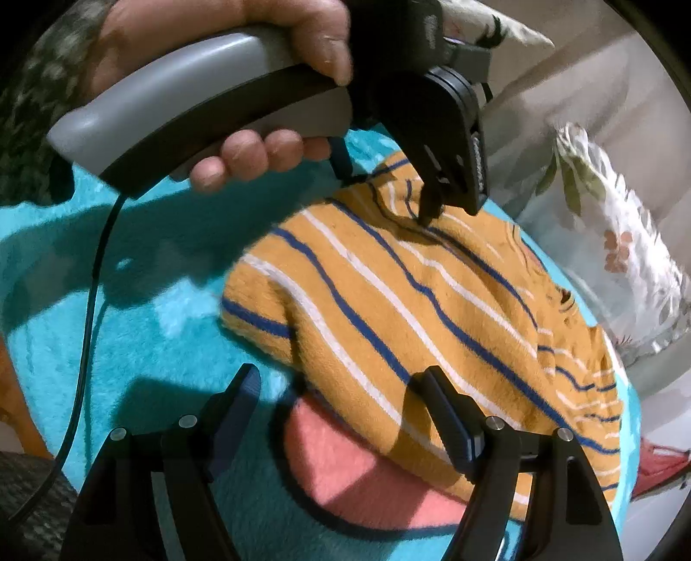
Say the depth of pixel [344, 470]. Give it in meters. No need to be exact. 0.10 meters
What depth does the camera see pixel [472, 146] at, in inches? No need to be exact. 4 inches
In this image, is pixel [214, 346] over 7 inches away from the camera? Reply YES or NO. NO
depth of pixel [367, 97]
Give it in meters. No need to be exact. 0.10 meters
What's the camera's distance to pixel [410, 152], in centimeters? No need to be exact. 13 centimeters
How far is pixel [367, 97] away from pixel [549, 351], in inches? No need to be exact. 8 inches
